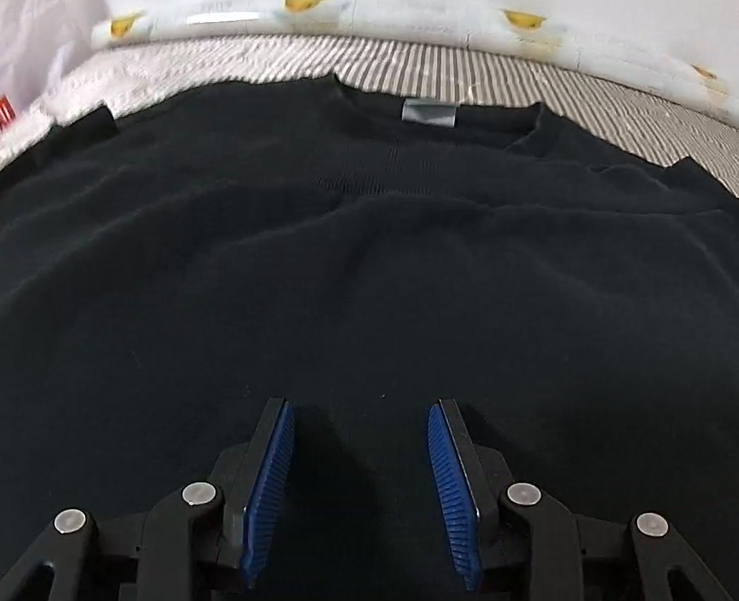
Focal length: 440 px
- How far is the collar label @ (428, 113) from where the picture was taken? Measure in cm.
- 26.2 cm
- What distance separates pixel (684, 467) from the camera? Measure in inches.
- 4.5 in
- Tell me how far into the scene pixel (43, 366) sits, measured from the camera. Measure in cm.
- 13.6 cm
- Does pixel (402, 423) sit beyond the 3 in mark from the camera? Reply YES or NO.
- YES
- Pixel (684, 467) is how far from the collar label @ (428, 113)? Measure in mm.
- 240 mm
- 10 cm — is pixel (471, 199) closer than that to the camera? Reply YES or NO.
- NO
